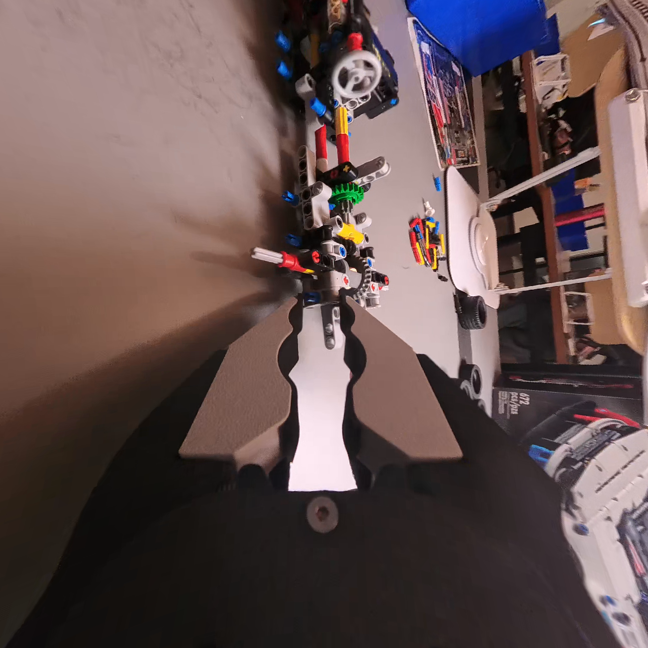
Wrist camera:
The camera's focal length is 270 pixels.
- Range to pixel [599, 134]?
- 293 millimetres
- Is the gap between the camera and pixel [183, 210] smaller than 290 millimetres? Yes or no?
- yes
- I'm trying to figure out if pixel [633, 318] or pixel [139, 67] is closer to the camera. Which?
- pixel [139, 67]
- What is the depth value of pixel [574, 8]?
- 3096 millimetres
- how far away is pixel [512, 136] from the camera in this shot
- 1447 millimetres
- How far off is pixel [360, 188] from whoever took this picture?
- 164 millimetres
